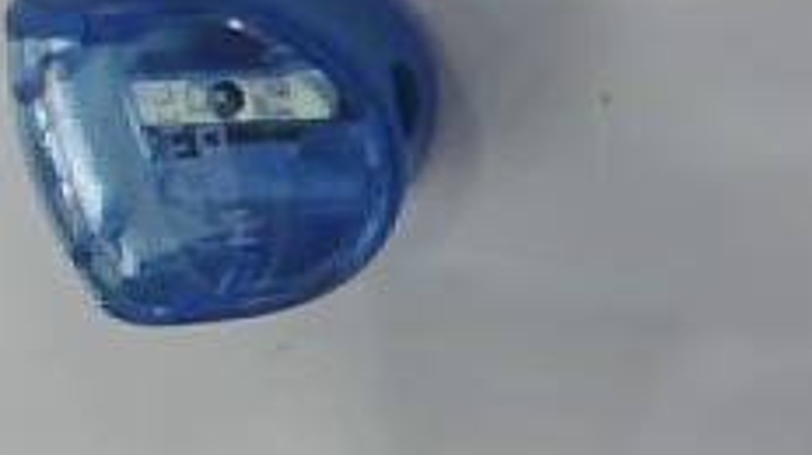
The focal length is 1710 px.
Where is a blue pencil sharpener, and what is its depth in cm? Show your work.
Pixel: (222, 92)
Edges: (30, 163), (435, 82)
Span in the image = √((435 - 30)² + (163 - 82)²) = 413 px
True span ≈ 4.1 cm
Distance from the camera = focal length × true span / span in the image = 1710 × 4.1 / 413 = 17.0 cm
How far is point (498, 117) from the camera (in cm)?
17.6
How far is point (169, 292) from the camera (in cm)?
17.0
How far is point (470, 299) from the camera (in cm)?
18.6
